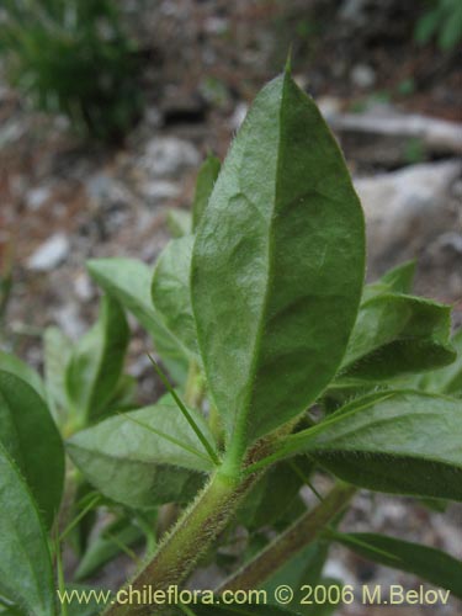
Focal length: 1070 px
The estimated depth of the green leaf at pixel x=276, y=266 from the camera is 9.4 cm.
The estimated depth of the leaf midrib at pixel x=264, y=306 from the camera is 9.5 cm.
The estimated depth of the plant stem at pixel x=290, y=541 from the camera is 12.5 cm.
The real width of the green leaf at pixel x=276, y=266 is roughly 1.5 cm.
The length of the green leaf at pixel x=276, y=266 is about 3.1 cm.
